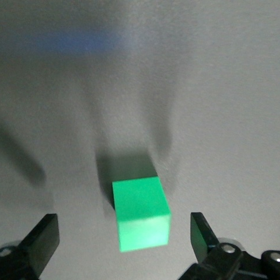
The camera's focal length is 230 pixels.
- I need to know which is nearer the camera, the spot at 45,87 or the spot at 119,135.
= spot at 45,87
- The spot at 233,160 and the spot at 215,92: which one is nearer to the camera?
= spot at 215,92
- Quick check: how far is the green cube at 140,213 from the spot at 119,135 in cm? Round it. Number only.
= 5
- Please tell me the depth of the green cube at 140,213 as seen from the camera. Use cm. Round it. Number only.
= 14
